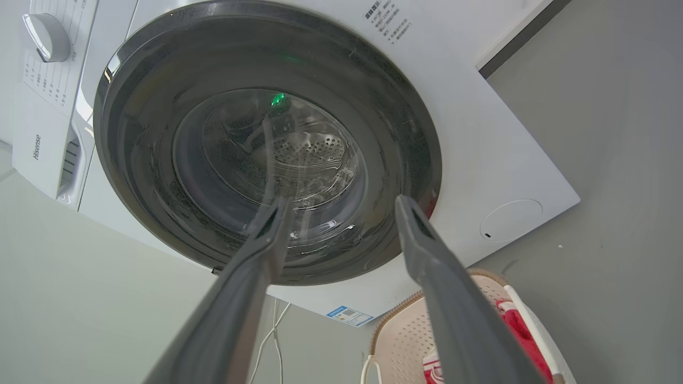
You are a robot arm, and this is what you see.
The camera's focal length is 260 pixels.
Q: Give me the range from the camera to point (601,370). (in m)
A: approximately 0.360 meters
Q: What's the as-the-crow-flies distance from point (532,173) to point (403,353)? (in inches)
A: approximately 17.3 inches
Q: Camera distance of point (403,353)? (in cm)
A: approximately 55.8 centimeters
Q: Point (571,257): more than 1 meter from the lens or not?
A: nope
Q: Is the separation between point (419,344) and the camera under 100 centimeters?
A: yep
